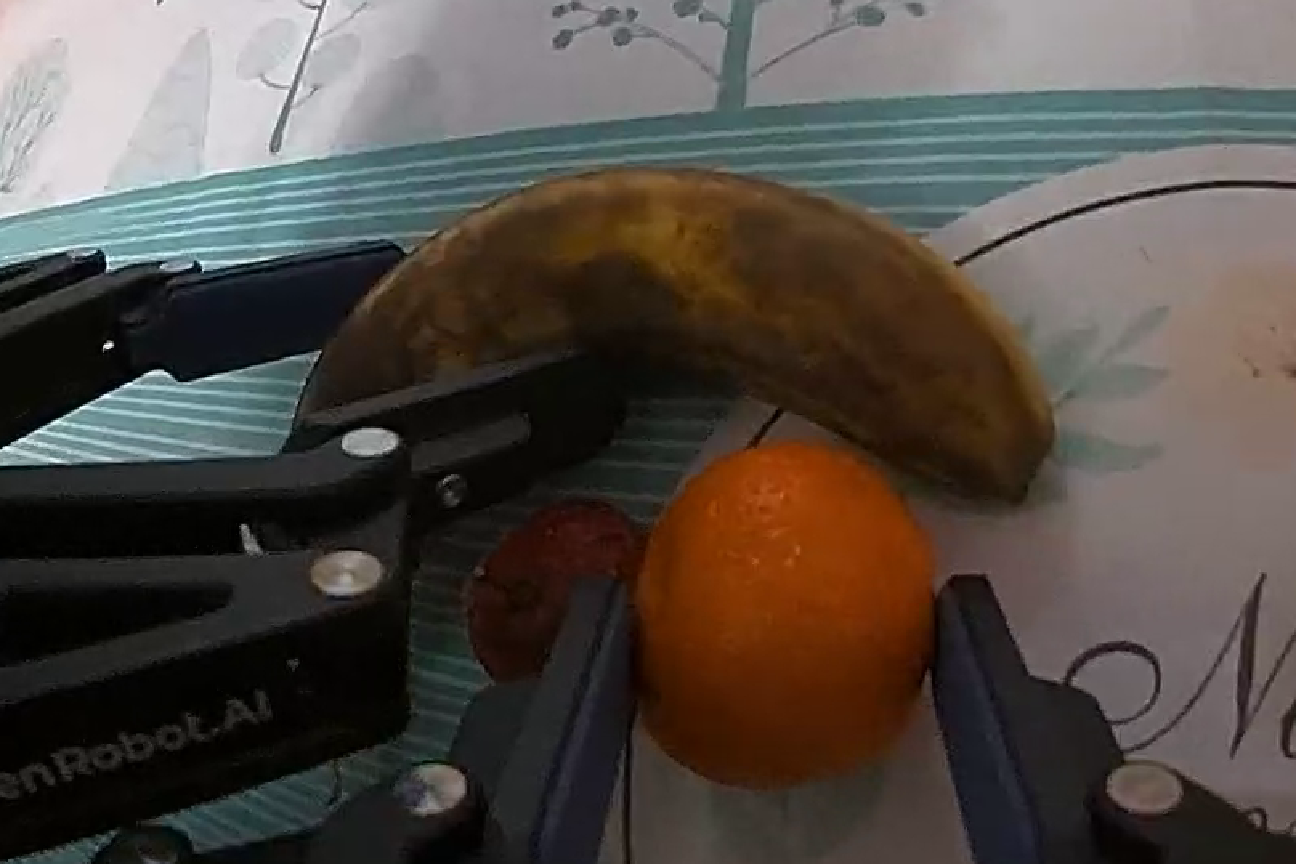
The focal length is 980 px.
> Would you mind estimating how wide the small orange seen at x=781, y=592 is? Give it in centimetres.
3.5 centimeters
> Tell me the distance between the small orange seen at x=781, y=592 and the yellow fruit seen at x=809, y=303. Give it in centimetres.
4.2 centimeters
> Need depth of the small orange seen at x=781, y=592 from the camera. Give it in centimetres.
10.7 centimeters
